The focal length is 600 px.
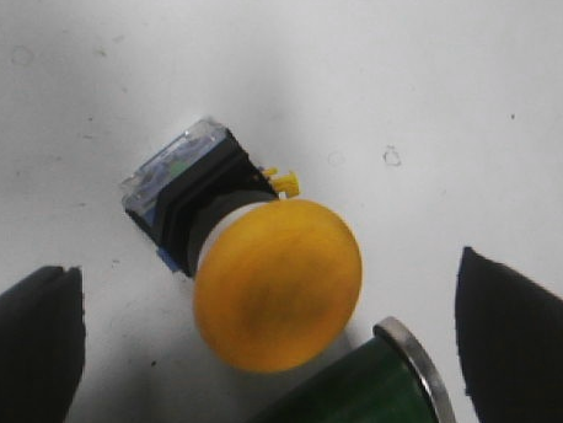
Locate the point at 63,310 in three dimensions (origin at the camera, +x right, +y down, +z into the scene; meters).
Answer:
(-0.038, 0.017, 0.107)

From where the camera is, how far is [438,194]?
0.237m

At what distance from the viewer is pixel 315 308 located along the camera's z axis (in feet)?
0.433

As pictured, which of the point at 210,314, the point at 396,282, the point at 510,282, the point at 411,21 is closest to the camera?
the point at 510,282

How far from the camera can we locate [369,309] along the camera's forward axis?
0.240 m

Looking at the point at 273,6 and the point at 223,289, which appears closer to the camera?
the point at 223,289

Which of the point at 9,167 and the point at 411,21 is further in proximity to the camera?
the point at 411,21

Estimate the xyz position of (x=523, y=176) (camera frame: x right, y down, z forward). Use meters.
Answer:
(0.100, -0.015, 0.253)

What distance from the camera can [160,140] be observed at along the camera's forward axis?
183 mm

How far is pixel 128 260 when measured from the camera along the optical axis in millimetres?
192

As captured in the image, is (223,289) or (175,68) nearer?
(223,289)

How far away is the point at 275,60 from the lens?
189 millimetres

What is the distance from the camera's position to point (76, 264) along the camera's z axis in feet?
0.607

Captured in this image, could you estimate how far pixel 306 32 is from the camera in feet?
0.623

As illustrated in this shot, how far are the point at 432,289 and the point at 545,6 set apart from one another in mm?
119

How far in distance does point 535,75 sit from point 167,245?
163 millimetres

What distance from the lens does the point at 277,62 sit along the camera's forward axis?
18.9cm

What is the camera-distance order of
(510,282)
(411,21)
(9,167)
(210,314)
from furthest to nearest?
1. (411,21)
2. (9,167)
3. (210,314)
4. (510,282)

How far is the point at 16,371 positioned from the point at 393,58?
16.0 cm

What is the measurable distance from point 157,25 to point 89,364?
0.109 metres

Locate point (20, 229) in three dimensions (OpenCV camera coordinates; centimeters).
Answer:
(-7.5, 0.5, 17.4)

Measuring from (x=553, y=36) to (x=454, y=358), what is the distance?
14.0cm
